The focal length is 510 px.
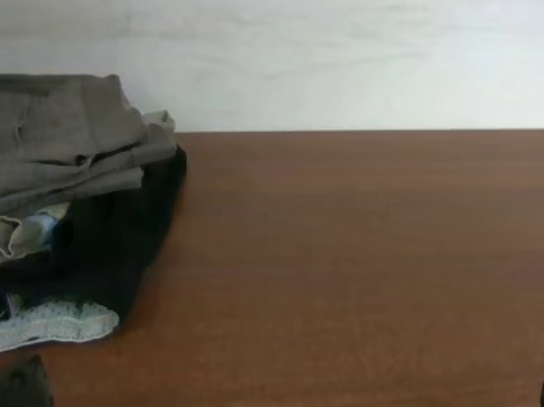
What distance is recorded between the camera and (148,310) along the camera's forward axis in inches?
14.27

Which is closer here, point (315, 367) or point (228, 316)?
point (315, 367)

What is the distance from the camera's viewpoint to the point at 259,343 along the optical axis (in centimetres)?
33.3

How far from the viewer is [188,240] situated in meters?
0.435

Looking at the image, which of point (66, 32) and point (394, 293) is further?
point (66, 32)

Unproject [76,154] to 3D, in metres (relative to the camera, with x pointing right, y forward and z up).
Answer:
(-0.131, 0.349, 0.033)

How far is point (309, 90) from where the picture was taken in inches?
23.80

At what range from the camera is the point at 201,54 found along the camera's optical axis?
0.584 m

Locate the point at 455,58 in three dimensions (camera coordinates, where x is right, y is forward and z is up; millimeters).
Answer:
(216, 583, 170)

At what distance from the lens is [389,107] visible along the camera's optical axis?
2.018 ft

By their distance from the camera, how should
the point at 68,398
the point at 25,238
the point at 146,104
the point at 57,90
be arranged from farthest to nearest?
1. the point at 146,104
2. the point at 57,90
3. the point at 25,238
4. the point at 68,398

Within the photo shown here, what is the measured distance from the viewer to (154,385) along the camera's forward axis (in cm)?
30.7

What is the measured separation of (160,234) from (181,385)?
0.154 m

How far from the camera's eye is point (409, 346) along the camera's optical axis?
1.067 ft

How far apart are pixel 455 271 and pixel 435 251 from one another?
28 millimetres

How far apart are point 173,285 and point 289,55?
1.047ft

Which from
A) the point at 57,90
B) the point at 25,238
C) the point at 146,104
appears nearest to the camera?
the point at 25,238

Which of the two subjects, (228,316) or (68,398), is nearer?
(68,398)

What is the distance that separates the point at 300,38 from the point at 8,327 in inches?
16.18

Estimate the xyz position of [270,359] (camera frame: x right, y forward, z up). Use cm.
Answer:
(-0.1, 32.2, -9.8)

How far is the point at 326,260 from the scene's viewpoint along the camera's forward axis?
40.7 centimetres

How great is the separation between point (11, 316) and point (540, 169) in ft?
1.668

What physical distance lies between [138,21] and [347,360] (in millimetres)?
435
